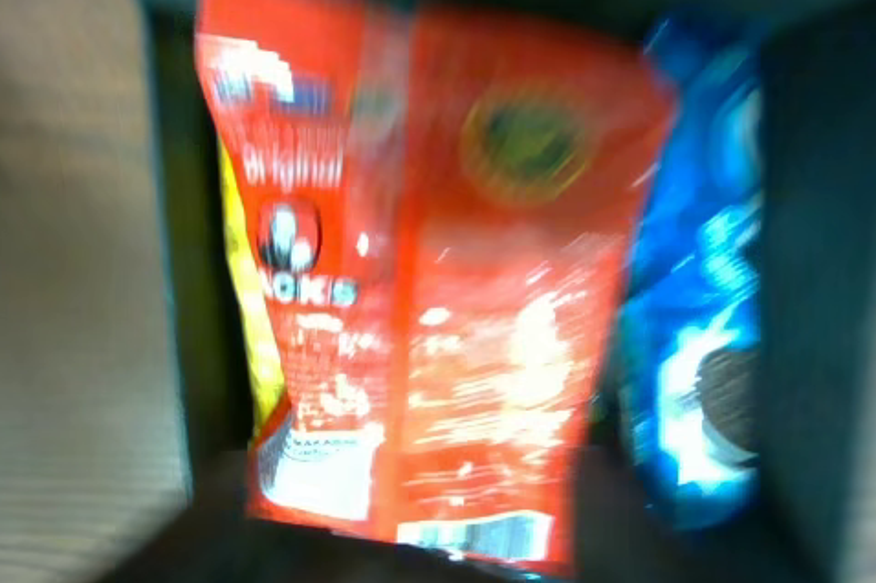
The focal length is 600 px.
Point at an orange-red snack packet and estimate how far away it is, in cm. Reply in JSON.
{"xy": [442, 134], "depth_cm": 13.9}
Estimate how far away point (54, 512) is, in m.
0.267
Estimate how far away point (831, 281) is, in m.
0.166
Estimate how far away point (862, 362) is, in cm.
15.6
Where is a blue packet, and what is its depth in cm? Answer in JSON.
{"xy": [691, 307], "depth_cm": 19.5}
